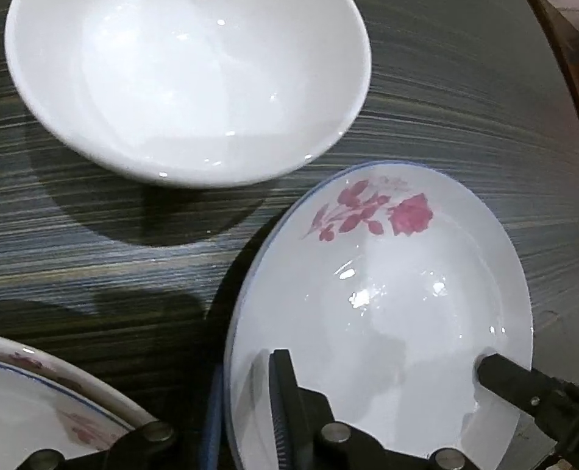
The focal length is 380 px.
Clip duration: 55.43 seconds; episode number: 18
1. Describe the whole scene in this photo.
White dishes sit on a dark, streaked tabletop, including a plain bowl and dishes decorated with pink flowers. Dark gripper parts with visible screws reach in from the bottom and lower right edges. Light reflects off the glossy dishes.
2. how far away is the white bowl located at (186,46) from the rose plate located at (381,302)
134 mm
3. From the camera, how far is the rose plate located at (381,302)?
158 mm
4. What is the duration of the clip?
55.43 seconds
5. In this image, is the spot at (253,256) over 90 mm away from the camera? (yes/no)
yes
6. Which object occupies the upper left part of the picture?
It is a plain white bowl.
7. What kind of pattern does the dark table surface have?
Fine wood-grain-like streaks
